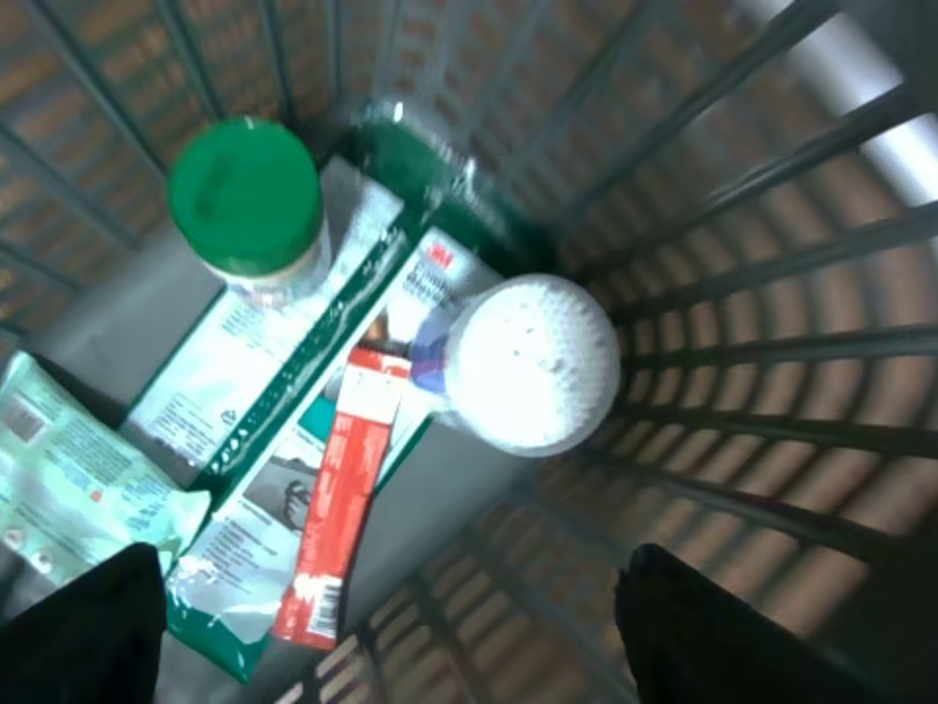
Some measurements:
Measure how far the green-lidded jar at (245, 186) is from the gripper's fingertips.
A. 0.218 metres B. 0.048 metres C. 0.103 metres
A.
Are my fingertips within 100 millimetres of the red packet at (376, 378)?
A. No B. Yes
A.
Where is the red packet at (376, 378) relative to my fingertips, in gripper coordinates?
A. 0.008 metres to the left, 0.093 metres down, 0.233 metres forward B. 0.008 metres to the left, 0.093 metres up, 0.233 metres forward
A.
